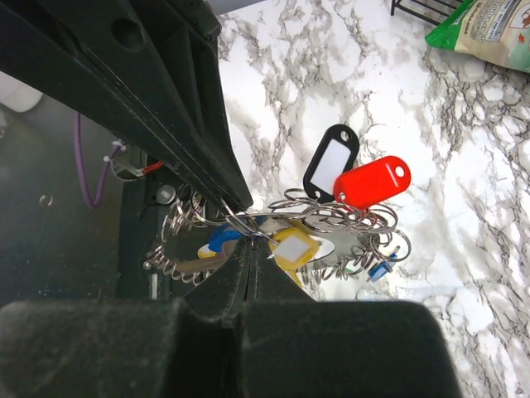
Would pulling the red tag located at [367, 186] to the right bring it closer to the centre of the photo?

no

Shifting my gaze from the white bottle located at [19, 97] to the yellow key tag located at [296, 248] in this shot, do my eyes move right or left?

right

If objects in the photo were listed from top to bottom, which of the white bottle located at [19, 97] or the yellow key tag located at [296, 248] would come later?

the yellow key tag

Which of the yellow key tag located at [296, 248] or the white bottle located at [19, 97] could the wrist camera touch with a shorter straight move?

the yellow key tag

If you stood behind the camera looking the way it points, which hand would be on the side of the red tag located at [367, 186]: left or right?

right

